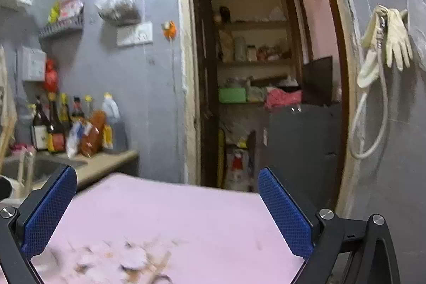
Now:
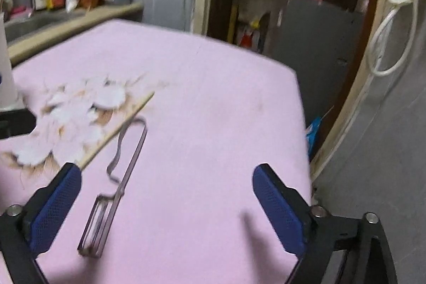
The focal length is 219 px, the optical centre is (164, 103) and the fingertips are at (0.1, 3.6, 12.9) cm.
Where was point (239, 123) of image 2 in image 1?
[245, 264]
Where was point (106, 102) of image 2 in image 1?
[132, 263]
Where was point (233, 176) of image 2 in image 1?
out of view
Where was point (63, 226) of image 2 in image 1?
out of view
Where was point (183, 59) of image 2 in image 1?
[187, 214]
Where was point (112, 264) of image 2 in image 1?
out of view
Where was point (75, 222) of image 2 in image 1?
out of view
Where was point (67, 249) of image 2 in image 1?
out of view
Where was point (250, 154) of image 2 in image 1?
out of view
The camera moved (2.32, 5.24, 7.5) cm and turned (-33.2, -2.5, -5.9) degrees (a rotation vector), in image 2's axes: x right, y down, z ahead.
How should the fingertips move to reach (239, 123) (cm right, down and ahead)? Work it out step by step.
Same point in image 1: (245, 264)
Lens distortion: too large to triangulate
Depth ≈ 23.8 cm
Right of the camera ≈ 8.5 cm
Down from the camera ≈ 2.3 cm
From the fingertips = (right, down, depth) - fingertips = (8.5, 2.3, 23.8) - (0.1, 3.6, 12.9) = (8.4, -1.3, 10.9) cm
Would the fingertips close on that exact spot? no
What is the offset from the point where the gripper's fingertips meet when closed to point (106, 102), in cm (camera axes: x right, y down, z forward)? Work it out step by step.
Same point in image 1: (132, 263)
Lens distortion: too large to triangulate
Depth ≈ 26.2 cm
Right of the camera ≈ -7.2 cm
Down from the camera ≈ -0.2 cm
From the fingertips = (right, down, depth) - fingertips = (-7.2, -0.2, 26.2) - (0.1, 3.6, 12.9) = (-7.3, -3.8, 13.3) cm
Would the fingertips close on that exact spot? no
